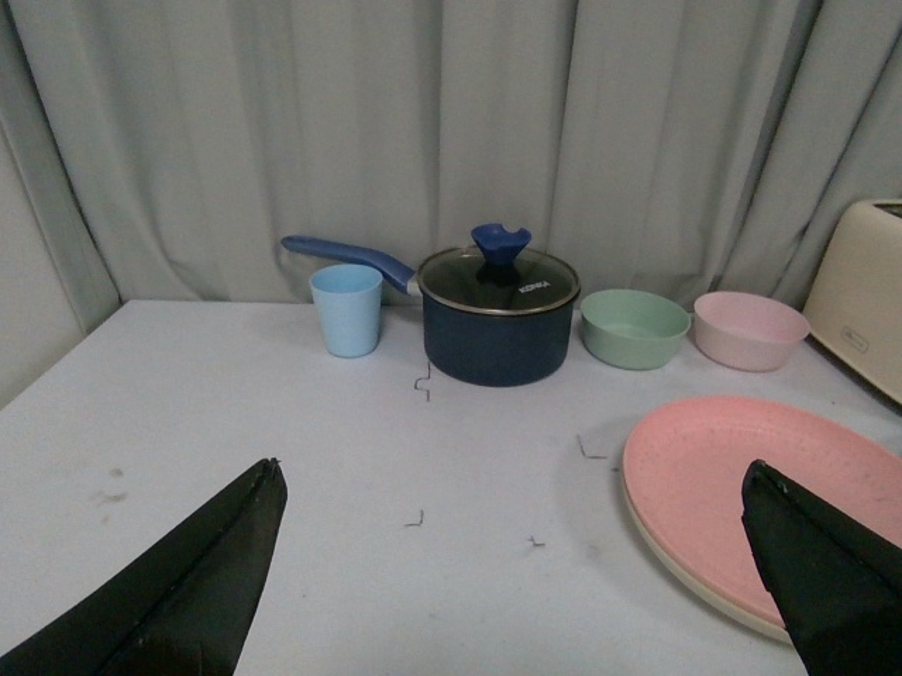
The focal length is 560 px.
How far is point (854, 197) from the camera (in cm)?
60.8
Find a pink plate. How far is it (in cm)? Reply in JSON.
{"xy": [691, 451], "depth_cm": 47.1}
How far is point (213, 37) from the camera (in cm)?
52.1
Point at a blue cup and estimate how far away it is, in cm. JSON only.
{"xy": [346, 310], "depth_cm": 57.5}
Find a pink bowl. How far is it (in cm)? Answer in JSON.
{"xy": [743, 345], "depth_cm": 59.0}
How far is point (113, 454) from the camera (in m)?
0.482
